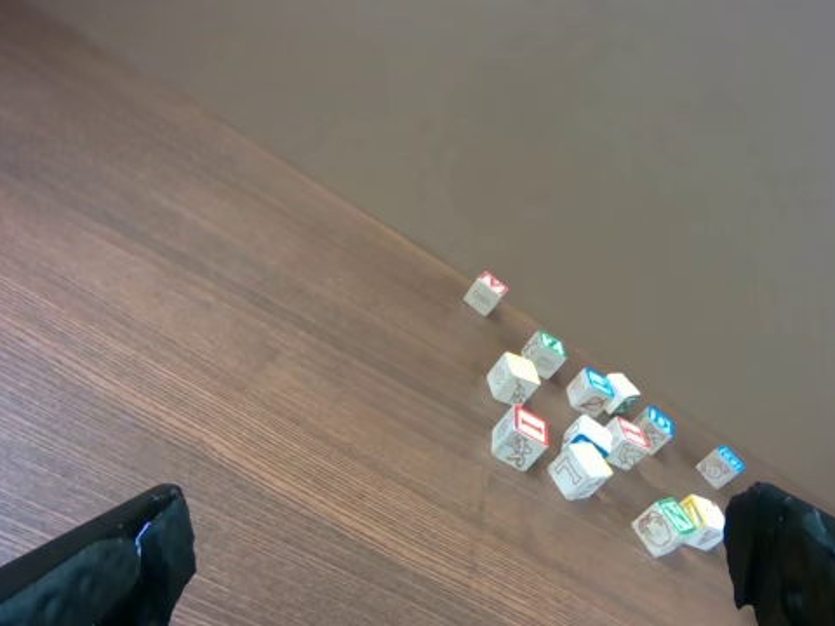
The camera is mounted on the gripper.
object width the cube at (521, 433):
3.7 centimetres.
